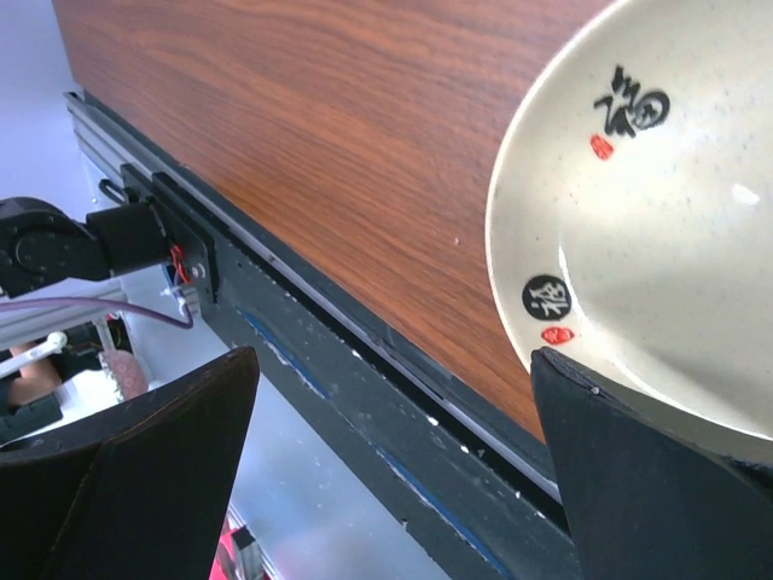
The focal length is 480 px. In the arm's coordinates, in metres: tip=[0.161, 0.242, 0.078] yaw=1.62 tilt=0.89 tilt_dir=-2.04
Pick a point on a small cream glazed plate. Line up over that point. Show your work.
Small cream glazed plate: at (629, 212)
Where the gripper would land: (489, 303)
Error right in the picture ≈ 0.038 m
Error up in the picture ≈ 0.041 m
Picture right, in the arm's axes = (cos(yaw), sin(yaw)) = (cos(1.62), sin(1.62)) = (-0.049, 0.999)
Picture up, in the arm's axes = (-sin(yaw), cos(yaw)) = (-0.999, -0.049)
Move = error right × picture right + error up × picture up = 0.038 × (-0.049, 0.999) + 0.041 × (-0.999, -0.049) = (-0.043, 0.036) m
New position = tip + move = (0.161, 0.242) + (-0.043, 0.036) = (0.118, 0.278) m
Length of the move = √((-0.043)² + 0.036²) = 0.056 m
Lined up to begin with (within 0.02 m)? 0.056 ≥ 0.02, so no
